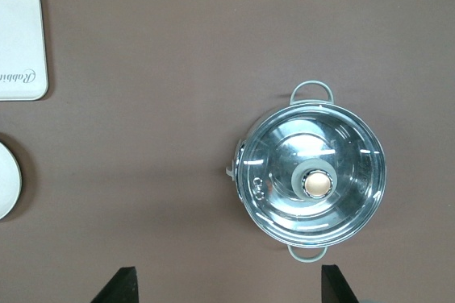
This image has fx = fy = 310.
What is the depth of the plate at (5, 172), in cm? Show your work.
Actual size ~ 14.2 cm
Opposite edges: (5, 147), (5, 215)
Size in pixels = 215 - 147 = 68 px
Distance from the camera = focal length * actual size / size in pixels = 310 * 14.2 / 68 = 64.7 cm
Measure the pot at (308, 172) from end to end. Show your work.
Actual size ~ 25.0 cm
Opposite edges: (257, 121), (362, 225)
Size in pixels = sqrt((362 - 257)**2 + (225 - 121)**2) = 148 px
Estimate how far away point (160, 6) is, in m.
0.606
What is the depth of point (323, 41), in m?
0.608
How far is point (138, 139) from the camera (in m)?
0.639
